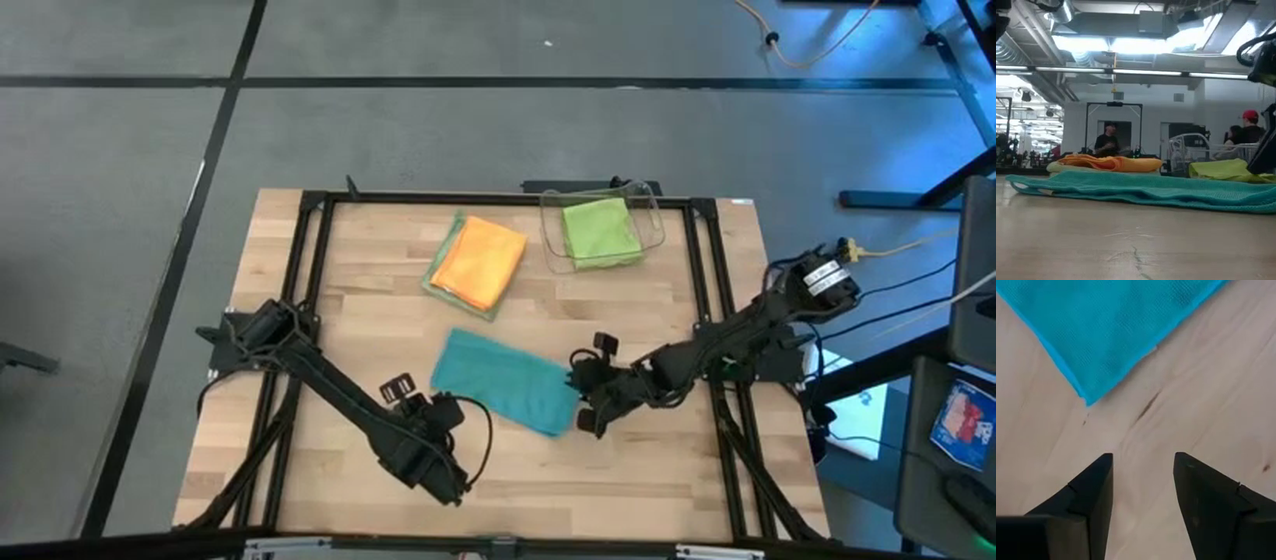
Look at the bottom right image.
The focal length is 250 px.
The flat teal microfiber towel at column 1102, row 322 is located 118 mm from the end effector's fingertips.
